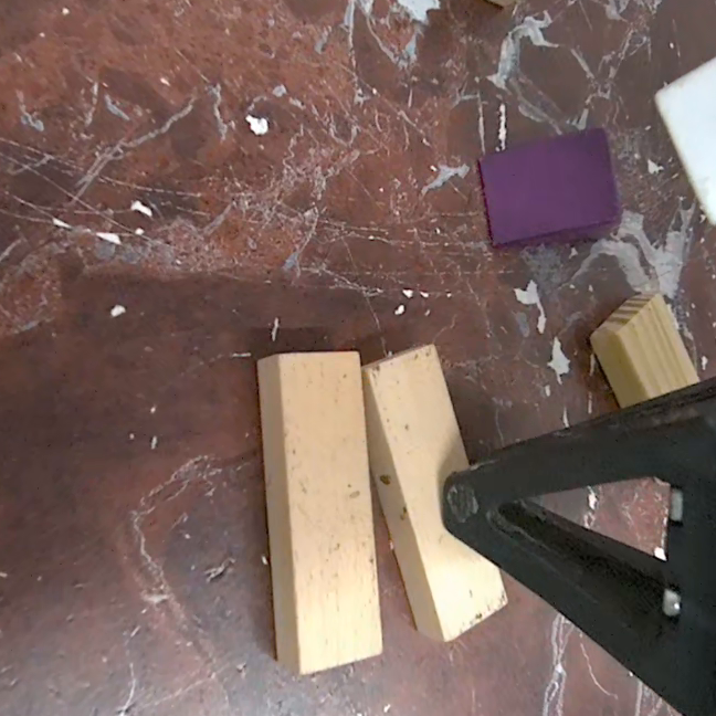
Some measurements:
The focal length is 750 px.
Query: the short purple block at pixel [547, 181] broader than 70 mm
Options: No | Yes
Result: No
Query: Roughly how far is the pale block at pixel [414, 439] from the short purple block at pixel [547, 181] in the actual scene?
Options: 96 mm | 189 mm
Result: 96 mm
